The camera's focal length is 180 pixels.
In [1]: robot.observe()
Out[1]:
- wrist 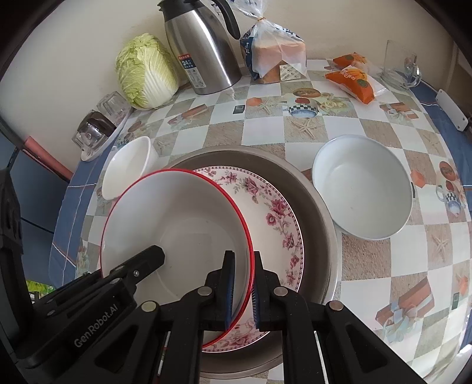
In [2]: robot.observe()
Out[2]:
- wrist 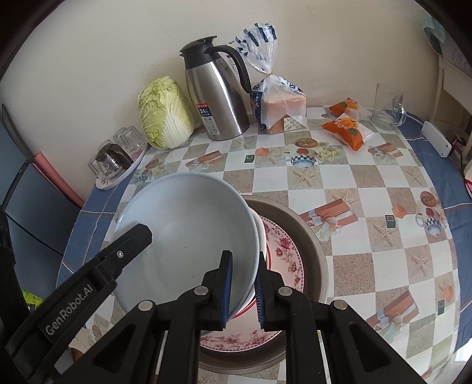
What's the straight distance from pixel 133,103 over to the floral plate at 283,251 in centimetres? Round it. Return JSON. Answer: {"estimate_cm": 69}
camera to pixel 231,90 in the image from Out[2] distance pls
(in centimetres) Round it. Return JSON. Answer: {"estimate_cm": 37}
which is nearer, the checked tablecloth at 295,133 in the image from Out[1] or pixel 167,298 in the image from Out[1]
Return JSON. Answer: {"estimate": "pixel 167,298 in the image from Out[1]"}
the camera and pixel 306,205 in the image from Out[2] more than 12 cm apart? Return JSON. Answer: {"estimate": true}
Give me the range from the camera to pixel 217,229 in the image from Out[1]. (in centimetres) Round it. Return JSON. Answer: {"estimate_cm": 15}
